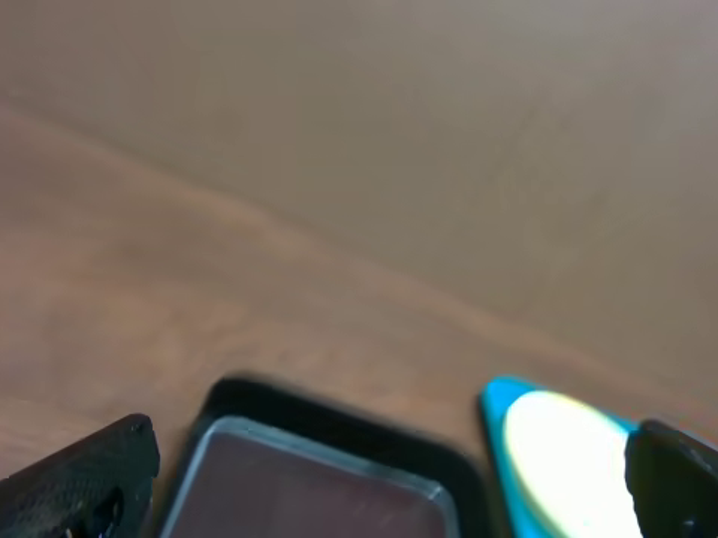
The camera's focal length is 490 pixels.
1. farther from camera: the spot at pixel 174,298 or the spot at pixel 485,232?
Comparing the spot at pixel 485,232 and the spot at pixel 174,298, the more distant object is the spot at pixel 485,232.
2. Is the spot at pixel 636,165 out past 45 inches from the camera? Return a boolean.
false
3. What is the true 3D distance from the spot at pixel 485,232 to the spot at pixel 611,81? Roughly is fine.
The 3D distance between the spot at pixel 485,232 and the spot at pixel 611,81 comes to 9 inches.
4. How do the spot at pixel 703,492 and the spot at pixel 611,81 compare, which is closer to the camera?
Between the spot at pixel 703,492 and the spot at pixel 611,81, the one closer to the camera is the spot at pixel 703,492.
5. How far away does the spot at pixel 549,97 sit from the point where this was shot? Roughly is fine.
The camera is separated from the spot at pixel 549,97 by 22 inches.
